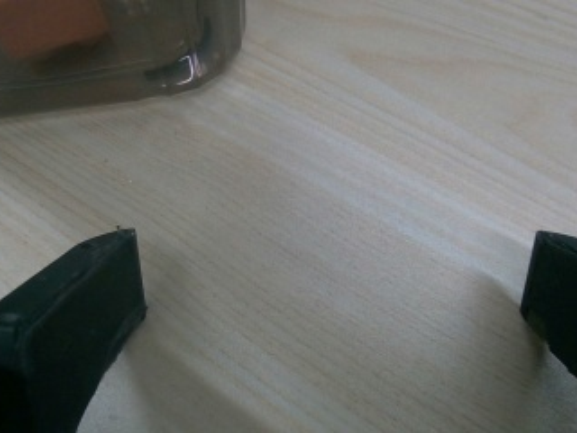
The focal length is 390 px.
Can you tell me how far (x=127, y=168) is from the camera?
11.8cm

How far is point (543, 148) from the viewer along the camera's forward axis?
0.390 feet

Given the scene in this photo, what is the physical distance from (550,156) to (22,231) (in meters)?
0.156

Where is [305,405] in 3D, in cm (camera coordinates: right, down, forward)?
(0.4, 4.3, 8.8)

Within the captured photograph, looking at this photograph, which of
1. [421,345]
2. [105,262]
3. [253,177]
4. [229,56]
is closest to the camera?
[105,262]

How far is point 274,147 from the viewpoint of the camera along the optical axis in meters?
0.121

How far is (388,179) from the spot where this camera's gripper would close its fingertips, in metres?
0.027

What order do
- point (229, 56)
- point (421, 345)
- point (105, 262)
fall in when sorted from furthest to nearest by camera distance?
1. point (229, 56)
2. point (421, 345)
3. point (105, 262)

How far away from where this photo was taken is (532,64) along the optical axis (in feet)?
0.443

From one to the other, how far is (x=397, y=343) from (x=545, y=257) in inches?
1.50

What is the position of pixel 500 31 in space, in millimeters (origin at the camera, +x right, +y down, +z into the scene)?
(79, -69, 143)

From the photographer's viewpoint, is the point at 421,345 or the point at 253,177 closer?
the point at 421,345

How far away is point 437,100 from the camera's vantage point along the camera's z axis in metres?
0.128

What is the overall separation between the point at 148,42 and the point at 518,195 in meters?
0.130

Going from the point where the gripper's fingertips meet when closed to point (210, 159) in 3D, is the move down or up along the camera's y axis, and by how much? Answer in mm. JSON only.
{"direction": "up", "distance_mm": 26}

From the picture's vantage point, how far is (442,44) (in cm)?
14.0

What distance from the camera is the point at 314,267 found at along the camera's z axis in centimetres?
10.3

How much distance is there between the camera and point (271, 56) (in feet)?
0.456

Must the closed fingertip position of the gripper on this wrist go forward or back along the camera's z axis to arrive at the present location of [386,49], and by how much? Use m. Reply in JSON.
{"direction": "forward", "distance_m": 0.028}

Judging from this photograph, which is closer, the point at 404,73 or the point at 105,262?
the point at 105,262

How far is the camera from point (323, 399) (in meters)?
0.089

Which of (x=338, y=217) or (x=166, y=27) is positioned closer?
(x=338, y=217)

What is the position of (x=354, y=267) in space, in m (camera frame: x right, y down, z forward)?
(0.017, 0.014, 0.103)

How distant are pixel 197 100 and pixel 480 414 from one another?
119 millimetres

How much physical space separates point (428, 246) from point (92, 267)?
0.265ft

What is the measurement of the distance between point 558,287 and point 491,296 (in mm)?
27

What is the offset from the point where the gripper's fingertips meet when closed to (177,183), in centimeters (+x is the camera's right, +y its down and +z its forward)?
(-4.4, -1.8, 0.4)
